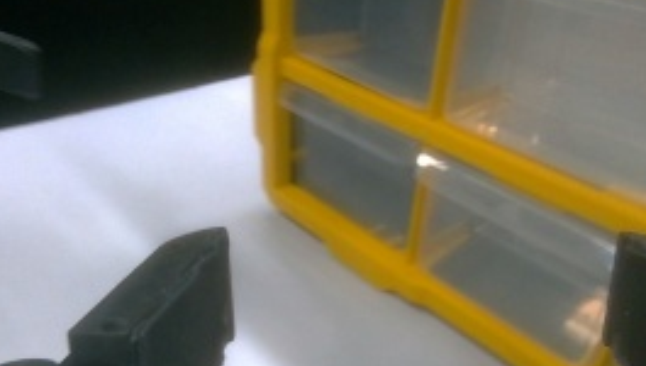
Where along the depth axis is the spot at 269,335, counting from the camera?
about 30.1cm
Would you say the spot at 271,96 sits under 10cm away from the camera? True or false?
false
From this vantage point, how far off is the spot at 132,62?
about 56.4cm
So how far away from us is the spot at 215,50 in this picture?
about 61.9cm
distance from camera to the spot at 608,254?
about 21.3cm
